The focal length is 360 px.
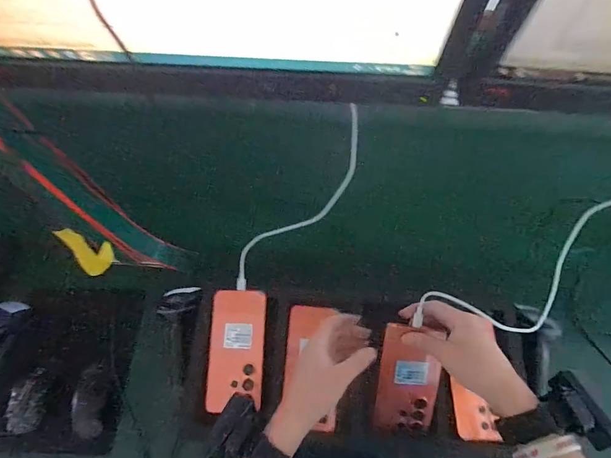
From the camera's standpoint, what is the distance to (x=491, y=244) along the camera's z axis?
0.56 meters

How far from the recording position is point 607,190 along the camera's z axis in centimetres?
46.3

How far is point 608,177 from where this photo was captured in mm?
460

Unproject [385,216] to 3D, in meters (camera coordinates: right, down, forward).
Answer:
(0.129, -0.020, 0.574)

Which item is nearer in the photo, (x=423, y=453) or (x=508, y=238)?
(x=423, y=453)

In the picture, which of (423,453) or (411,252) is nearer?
(423,453)

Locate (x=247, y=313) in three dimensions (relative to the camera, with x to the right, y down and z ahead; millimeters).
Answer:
(-88, 127, 539)

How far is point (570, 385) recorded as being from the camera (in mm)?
354

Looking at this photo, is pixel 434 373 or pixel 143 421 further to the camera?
pixel 143 421

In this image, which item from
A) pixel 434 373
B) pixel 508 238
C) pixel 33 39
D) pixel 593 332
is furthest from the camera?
pixel 593 332

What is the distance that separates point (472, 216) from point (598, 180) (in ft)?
0.53

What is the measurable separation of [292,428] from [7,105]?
17.79 inches

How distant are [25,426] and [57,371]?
81 mm

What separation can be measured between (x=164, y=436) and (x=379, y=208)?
18.82 inches

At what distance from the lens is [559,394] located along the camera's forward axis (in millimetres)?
355

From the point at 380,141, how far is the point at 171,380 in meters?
0.49

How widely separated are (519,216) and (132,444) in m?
0.69

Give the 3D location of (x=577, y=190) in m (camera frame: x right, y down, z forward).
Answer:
(0.374, -0.054, 0.486)

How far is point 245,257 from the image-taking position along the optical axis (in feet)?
1.83

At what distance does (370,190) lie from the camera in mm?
569

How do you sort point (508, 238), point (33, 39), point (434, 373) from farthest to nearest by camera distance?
point (508, 238) > point (434, 373) > point (33, 39)

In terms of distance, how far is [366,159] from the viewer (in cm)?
55.8

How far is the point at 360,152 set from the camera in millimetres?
554
